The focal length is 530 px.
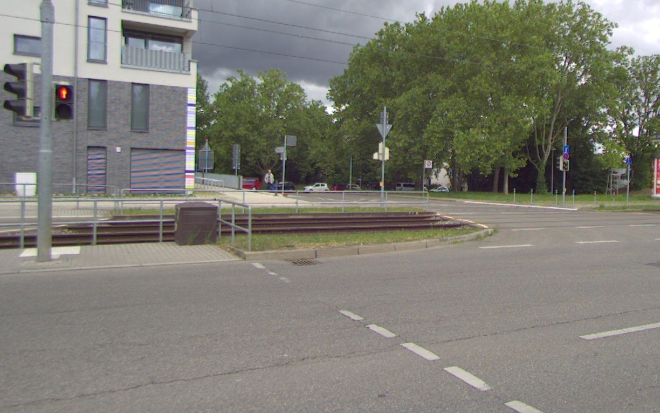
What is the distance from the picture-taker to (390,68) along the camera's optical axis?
181ft

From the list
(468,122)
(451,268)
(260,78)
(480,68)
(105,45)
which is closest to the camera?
(451,268)

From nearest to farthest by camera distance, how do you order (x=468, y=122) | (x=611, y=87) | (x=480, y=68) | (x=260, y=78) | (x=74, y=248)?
1. (x=74, y=248)
2. (x=480, y=68)
3. (x=468, y=122)
4. (x=611, y=87)
5. (x=260, y=78)

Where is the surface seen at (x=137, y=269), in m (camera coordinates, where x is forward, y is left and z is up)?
(8.34, 2.84, -0.89)

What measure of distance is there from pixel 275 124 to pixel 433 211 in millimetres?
58527

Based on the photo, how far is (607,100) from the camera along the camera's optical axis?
48449 millimetres

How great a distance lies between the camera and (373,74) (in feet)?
184

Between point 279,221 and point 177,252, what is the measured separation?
8.32 meters

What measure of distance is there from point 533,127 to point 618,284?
49693mm

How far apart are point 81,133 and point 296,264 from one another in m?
23.8

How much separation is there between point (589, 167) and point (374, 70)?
26.6 metres

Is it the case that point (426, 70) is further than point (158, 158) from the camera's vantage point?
Yes

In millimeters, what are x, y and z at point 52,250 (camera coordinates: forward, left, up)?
(9756, 4745, -717)

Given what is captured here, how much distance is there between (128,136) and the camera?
2978 centimetres

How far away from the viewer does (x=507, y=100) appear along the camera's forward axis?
42135 millimetres

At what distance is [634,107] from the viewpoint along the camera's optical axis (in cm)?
5216

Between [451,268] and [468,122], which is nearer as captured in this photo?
[451,268]

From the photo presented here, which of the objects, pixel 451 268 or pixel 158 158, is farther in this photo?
pixel 158 158

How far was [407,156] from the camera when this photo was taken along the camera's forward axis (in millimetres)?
47804

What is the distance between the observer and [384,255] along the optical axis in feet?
32.4

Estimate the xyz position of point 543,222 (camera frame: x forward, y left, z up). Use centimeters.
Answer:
(1744, -727, -54)

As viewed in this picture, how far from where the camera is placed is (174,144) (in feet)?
101

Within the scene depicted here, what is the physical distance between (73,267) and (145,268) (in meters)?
1.03
